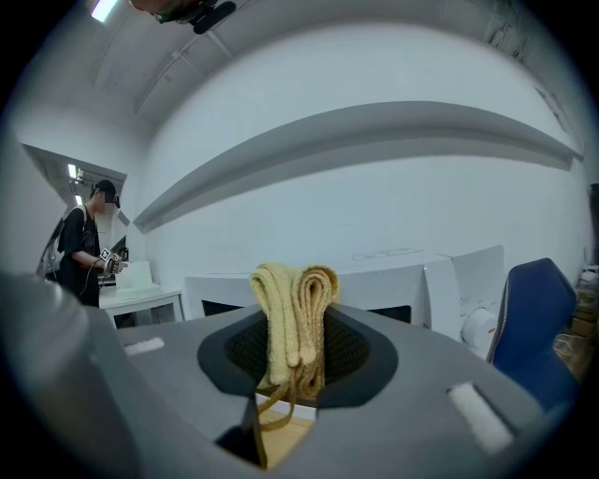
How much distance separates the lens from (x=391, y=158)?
487 millimetres

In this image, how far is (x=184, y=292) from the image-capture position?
0.850m

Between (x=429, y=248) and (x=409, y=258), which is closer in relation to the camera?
(x=409, y=258)

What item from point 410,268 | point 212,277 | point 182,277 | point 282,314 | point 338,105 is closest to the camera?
point 282,314

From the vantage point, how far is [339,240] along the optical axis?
1.759 ft

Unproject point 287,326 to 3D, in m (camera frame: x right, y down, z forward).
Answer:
(-0.007, 0.055, 0.077)

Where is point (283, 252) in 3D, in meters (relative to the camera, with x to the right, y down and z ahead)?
(-0.074, 0.074, 0.609)

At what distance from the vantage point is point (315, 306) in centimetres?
8.5

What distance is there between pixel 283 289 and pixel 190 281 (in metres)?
0.201

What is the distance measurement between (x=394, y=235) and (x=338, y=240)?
0.706 ft

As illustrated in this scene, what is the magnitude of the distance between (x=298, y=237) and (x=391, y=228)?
1.218ft

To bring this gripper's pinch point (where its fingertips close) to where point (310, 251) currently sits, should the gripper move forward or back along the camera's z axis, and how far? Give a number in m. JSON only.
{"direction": "forward", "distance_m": 0.463}

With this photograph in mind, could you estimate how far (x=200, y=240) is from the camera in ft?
2.645

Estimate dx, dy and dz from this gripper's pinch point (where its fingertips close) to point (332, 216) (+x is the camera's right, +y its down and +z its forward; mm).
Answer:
(137, -127, 445)

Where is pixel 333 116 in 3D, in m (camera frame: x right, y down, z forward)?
(0.129, -0.455, 0.441)

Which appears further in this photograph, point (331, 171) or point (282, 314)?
point (331, 171)

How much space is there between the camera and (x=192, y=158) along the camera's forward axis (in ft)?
2.177

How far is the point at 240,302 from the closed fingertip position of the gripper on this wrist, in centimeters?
8.8

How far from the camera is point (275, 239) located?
2.050 feet

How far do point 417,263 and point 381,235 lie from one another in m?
0.437

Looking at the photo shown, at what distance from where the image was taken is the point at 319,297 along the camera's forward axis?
87mm

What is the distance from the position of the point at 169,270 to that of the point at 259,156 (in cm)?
119.6

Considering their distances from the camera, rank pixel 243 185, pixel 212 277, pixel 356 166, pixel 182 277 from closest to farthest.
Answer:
pixel 212 277
pixel 356 166
pixel 243 185
pixel 182 277

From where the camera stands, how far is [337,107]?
40.4 centimetres

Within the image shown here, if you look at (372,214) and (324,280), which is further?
(372,214)

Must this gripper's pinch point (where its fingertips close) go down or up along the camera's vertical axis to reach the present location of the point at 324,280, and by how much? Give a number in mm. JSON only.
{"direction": "up", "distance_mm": 24}

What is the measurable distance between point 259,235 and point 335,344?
624mm
